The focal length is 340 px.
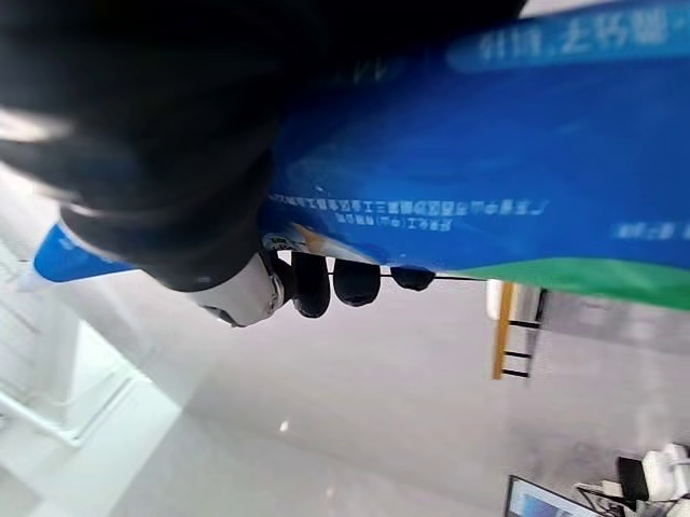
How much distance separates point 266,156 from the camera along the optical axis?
73 mm

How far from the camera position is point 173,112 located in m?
0.05

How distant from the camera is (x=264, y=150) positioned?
2.74 inches

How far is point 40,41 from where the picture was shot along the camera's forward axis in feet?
0.14

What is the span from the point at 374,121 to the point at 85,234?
0.185 feet

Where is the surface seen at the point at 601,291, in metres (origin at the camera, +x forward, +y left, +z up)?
(0.071, -0.057, -0.004)

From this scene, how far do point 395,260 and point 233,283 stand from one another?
0.139 feet

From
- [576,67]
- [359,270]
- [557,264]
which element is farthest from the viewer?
[359,270]

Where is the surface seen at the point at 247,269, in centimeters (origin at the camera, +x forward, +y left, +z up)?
(9.0, 2.1, 0.1)

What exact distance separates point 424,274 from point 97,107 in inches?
4.41

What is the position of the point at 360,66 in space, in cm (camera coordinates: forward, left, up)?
(6.4, -0.6, 3.9)

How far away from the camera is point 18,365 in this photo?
180.0cm

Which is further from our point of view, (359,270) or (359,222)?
(359,270)

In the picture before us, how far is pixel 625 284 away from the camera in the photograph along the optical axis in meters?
0.07

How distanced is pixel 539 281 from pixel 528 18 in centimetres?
4.7

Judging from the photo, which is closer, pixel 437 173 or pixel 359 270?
pixel 437 173

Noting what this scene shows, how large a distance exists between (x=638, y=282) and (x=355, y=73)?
6.7cm

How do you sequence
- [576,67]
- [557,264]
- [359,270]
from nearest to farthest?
[576,67], [557,264], [359,270]

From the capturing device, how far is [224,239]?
0.233 feet

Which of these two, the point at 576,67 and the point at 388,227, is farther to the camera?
the point at 388,227

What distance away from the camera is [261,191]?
2.88 inches

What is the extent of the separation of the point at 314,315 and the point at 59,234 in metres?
0.10

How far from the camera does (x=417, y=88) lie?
6.1 centimetres
